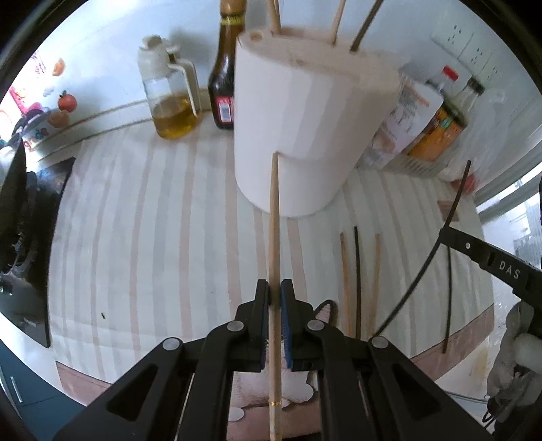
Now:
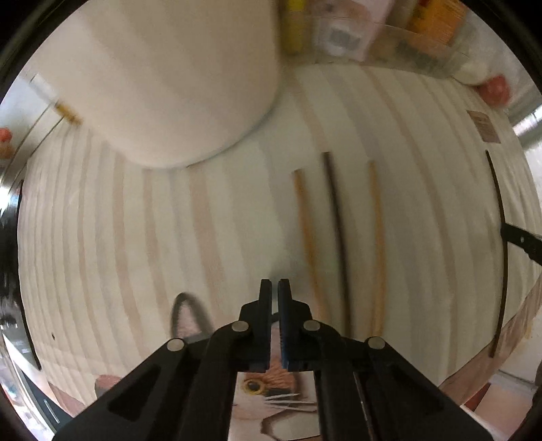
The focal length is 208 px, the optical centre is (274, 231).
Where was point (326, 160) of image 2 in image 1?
[355, 231]
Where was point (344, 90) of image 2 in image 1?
[368, 188]
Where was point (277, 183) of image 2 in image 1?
[332, 239]
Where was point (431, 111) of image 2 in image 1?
[414, 203]
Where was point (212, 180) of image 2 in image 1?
[300, 230]
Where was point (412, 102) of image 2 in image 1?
[403, 197]
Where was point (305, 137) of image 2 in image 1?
[346, 216]
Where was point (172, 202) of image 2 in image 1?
[274, 237]
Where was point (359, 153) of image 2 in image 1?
[371, 229]
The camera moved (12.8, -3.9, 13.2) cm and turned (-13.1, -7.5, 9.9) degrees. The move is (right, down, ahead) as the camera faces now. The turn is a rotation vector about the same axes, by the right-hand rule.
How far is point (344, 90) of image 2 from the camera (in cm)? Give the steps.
In image 1: (368, 188)
Lens distortion: too large to triangulate
Estimated depth ≈ 18.6 cm
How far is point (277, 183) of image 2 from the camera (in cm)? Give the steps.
In image 1: (332, 239)
Lens distortion: small
Without the rotation = (332, 239) rotated by (13.1, 7.5, -9.9) degrees = (361, 177)
Shift in x = 361 - 277 = 84 px
Pixels from centre = 361 - 274 = 87 px
Depth = (focal length * move right - pixels from centre * move ahead) / shift = (208 * 12.8 - 87 * 13.2) / 84 = (2662.4 - 1148.4) / 84 = 1514 / 84 = 18.0 cm
